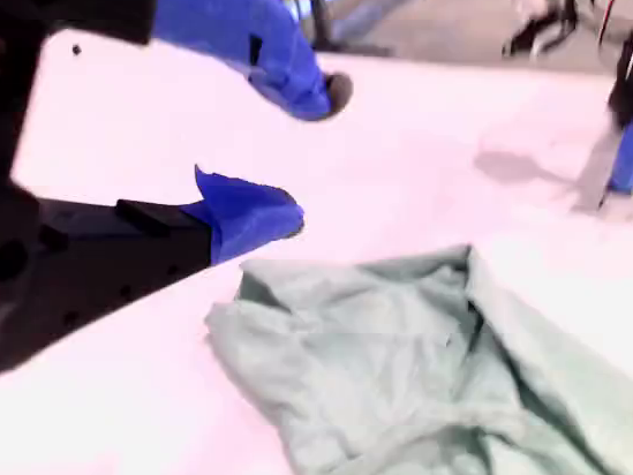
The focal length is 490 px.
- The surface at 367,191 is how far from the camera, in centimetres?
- 36.6 centimeters
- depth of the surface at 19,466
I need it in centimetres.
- 29.0 centimeters
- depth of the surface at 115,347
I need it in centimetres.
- 32.8 centimeters
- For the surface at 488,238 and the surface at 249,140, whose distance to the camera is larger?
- The surface at 249,140
